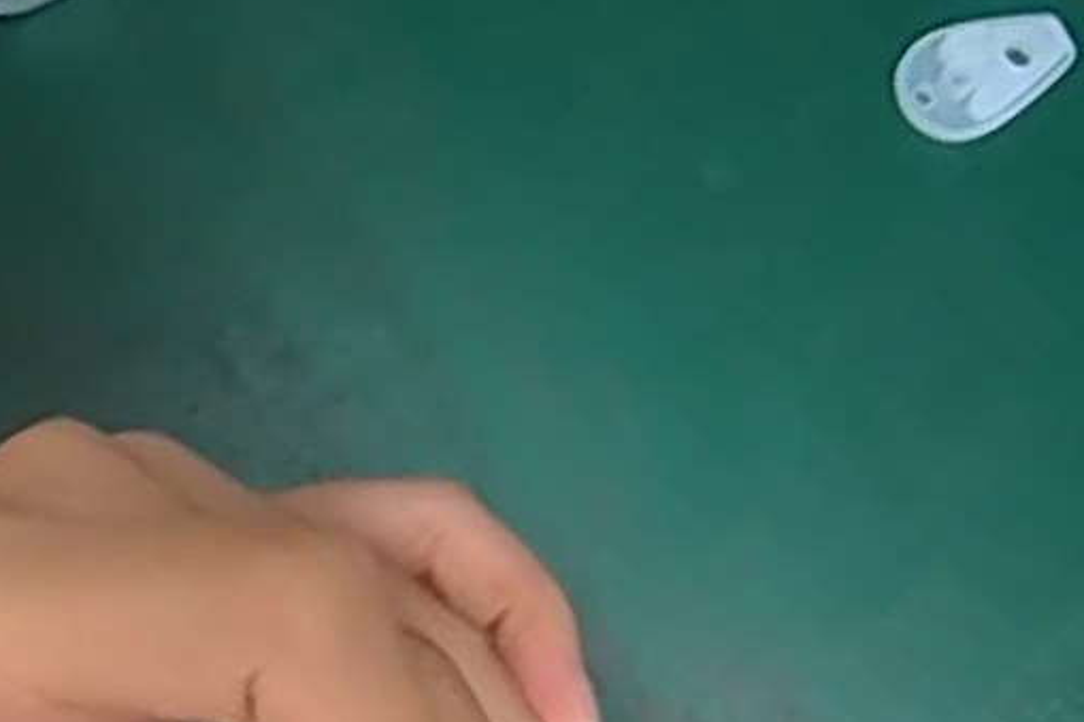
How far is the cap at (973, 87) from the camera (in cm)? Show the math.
Endpoints: (902, 119), (1061, 18)
Actual span ≈ 3.7 cm
Span in the image = √((1061 - 902)² + (119 - 18)²) = 188 px
Focal length ≈ 1590 px
Depth = focal length · actual span / span in the image = 1590 · 3.7 / 188 = 31.3 cm
